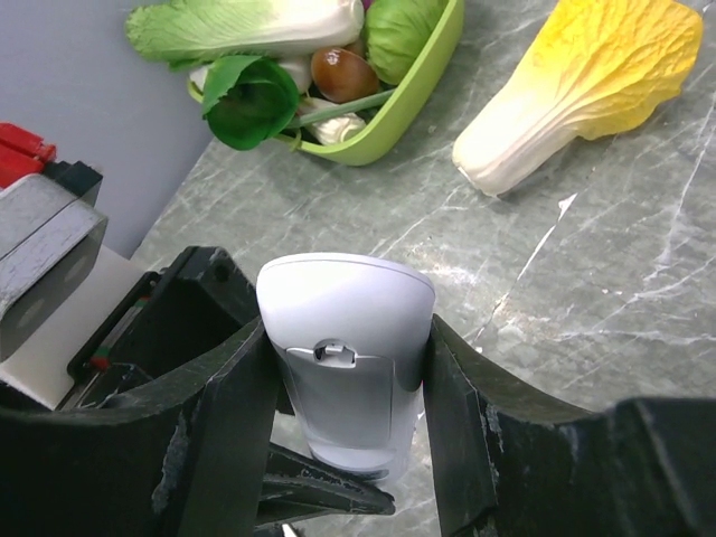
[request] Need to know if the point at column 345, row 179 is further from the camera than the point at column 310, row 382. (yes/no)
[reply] yes
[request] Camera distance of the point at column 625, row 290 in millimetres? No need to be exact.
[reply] 376mm
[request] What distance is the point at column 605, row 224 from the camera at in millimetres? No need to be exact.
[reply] 399mm
